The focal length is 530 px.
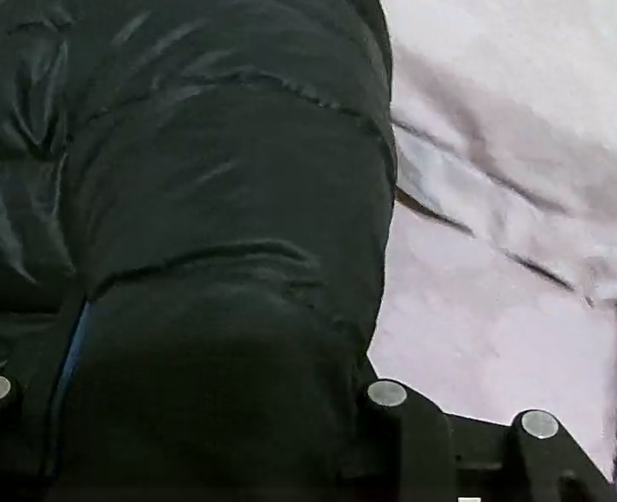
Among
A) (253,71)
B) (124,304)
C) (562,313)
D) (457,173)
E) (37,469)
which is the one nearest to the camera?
(37,469)

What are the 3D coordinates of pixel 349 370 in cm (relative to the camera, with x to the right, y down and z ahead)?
(0.8, 2.1, 9.1)

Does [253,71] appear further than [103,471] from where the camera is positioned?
Yes

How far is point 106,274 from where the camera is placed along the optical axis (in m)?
0.096

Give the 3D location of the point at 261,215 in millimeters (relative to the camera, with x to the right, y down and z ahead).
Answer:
(-9, -7, 102)

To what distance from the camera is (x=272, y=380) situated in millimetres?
81

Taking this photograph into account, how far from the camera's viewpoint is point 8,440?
2.64 inches

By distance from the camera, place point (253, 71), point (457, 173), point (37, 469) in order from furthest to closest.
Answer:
1. point (457, 173)
2. point (253, 71)
3. point (37, 469)

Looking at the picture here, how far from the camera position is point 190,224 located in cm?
9.9

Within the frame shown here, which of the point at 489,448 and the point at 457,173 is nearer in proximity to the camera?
the point at 489,448

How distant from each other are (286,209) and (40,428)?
62 millimetres

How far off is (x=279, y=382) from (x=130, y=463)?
0.026 metres

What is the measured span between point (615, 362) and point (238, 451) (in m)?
0.223

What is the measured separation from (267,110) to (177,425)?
7.2 centimetres

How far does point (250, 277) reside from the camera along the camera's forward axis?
9.5 cm

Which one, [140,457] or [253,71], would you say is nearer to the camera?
[140,457]

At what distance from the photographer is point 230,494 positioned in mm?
68

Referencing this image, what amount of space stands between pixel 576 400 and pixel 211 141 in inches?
7.78

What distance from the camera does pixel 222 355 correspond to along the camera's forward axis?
0.083 metres

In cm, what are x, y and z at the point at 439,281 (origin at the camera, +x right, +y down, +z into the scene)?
(6.4, 1.6, 25.2)

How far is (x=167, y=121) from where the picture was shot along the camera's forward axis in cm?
11.3

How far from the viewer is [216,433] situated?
0.241 ft

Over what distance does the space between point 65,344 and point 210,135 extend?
0.054 meters
